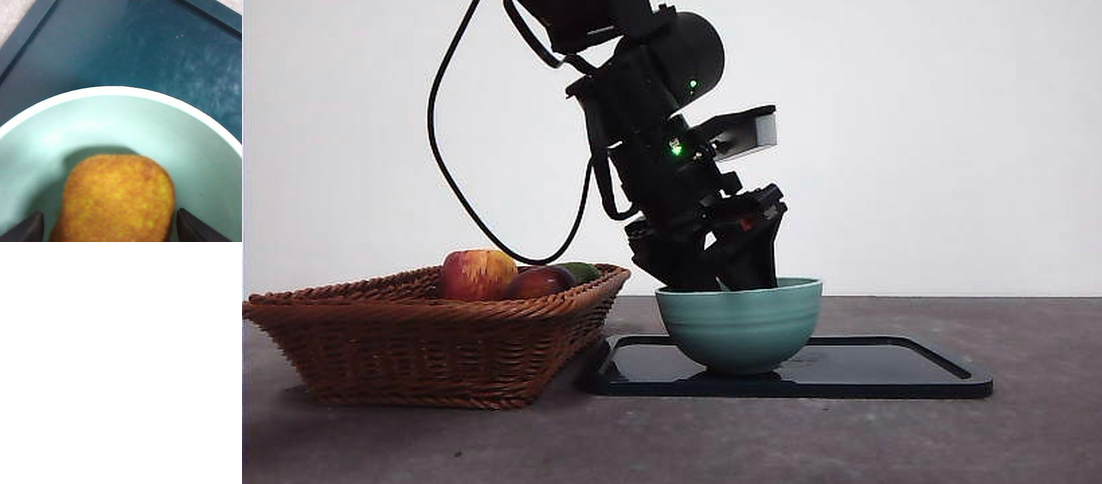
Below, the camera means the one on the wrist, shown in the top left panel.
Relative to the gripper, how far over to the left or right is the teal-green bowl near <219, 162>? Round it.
0.04 m to the right
